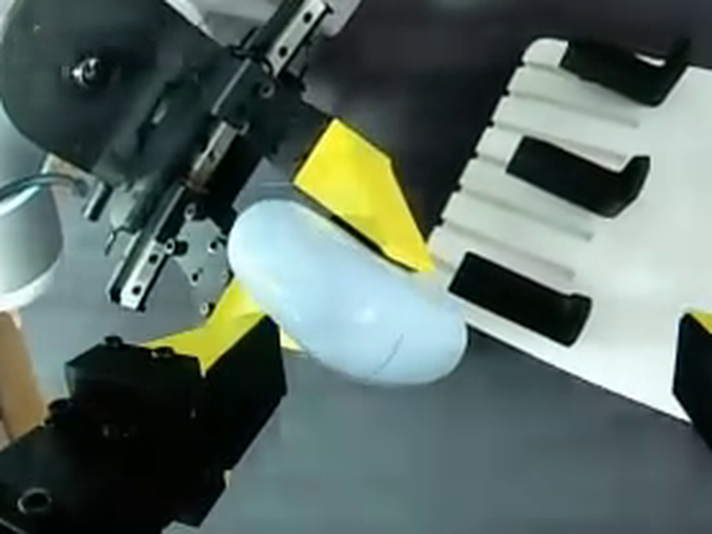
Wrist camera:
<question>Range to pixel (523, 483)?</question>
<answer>Looking through the camera, pixel (523, 483) is about 0.225 metres away.</answer>
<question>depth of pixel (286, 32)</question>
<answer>The z-distance from the camera to pixel (286, 32) is 0.178 metres.</answer>
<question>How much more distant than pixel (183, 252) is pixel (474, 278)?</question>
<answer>The extra depth of pixel (474, 278) over pixel (183, 252) is 0.038 metres.</answer>
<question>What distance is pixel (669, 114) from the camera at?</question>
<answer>From where the picture was taken, pixel (669, 114) is about 0.217 metres away.</answer>
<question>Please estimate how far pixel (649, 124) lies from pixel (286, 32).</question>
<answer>Between pixel (649, 124) and pixel (286, 32), the distance is 0.170 metres.</answer>
